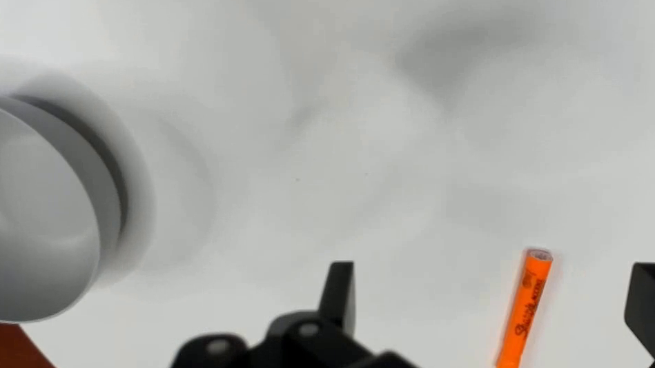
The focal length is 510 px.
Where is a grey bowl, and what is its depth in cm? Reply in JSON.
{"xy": [24, 212], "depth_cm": 41.4}
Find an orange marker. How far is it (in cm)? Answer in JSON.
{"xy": [523, 315], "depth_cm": 39.4}
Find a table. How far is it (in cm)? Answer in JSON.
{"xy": [376, 208], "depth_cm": 38.8}
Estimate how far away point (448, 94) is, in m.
0.352
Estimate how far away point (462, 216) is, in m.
0.385
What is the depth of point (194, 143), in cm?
38.3
